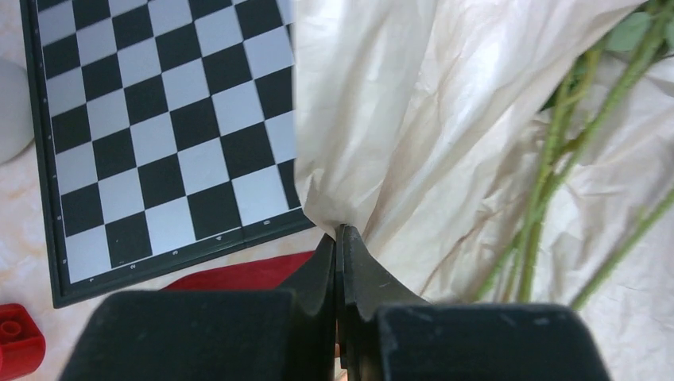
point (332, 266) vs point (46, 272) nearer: point (332, 266)
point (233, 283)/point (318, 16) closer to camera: point (318, 16)
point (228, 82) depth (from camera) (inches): 10.5
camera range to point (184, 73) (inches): 10.8
